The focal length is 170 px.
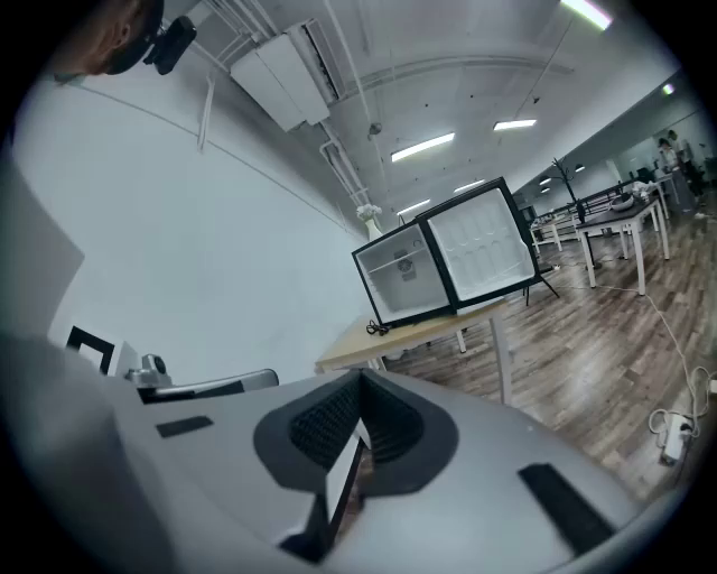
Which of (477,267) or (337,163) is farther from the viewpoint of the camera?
(337,163)

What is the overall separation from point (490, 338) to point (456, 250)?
61.34 inches

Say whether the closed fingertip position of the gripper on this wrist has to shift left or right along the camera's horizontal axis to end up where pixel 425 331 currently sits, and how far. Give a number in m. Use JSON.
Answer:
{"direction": "right", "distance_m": 0.295}

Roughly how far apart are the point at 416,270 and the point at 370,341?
0.51 metres

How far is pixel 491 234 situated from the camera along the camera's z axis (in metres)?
0.59

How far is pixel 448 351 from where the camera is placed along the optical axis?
1.78 m

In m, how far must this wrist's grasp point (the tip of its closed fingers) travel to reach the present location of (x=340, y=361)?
0.84

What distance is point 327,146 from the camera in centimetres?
198.4

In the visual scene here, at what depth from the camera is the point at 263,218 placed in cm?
102.3

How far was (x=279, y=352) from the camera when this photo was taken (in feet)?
2.46

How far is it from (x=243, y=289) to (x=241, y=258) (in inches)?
6.86

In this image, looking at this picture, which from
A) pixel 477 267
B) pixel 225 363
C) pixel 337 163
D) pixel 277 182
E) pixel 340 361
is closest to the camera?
pixel 225 363

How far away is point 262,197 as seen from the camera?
108.1cm

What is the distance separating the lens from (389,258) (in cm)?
107.6

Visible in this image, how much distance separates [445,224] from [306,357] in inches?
38.98

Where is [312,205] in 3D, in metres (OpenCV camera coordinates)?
(-0.649, -1.064, 2.006)

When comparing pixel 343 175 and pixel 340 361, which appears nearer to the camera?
pixel 340 361

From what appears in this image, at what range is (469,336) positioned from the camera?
6.103 feet

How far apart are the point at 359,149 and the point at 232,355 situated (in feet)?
13.70

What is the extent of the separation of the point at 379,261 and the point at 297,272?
0.60 metres

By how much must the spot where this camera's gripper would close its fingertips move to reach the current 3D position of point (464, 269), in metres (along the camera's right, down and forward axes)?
(0.451, -0.134, 0.563)

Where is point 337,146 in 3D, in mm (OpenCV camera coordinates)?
(-356, -2058, 2016)

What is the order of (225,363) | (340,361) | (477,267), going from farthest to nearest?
(340,361) → (477,267) → (225,363)

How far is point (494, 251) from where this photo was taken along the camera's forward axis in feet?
1.96

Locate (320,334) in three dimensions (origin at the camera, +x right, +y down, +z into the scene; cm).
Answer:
(-29.1, 32.7, 114.9)

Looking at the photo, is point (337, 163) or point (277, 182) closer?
point (277, 182)

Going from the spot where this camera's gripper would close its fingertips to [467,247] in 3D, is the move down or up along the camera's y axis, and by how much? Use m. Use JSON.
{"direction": "up", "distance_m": 0.229}
